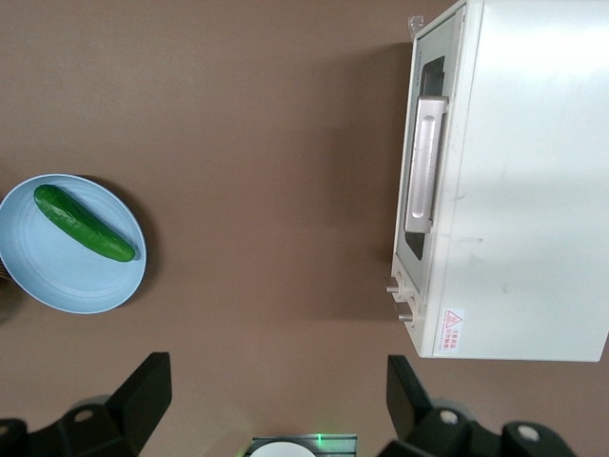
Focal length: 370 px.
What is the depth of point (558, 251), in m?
0.364
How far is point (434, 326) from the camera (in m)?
0.391
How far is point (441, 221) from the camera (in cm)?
35.8
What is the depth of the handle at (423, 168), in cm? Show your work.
True size ~ 13.2 cm
Opposite edges: (415, 231), (433, 96)
Apparent size = sqrt((433 - 415)**2 + (231 - 96)**2) = 136 px
Depth = focal length * true size / apparent size = 370 * 13.2 / 136 = 35.9 cm
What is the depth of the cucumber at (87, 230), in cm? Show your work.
True size ~ 15.9 cm
Opposite edges: (36, 189), (126, 261)
Apparent size = sqrt((126 - 36)**2 + (261 - 189)**2) = 115 px
Depth = focal length * true size / apparent size = 370 * 15.9 / 115 = 51.2 cm
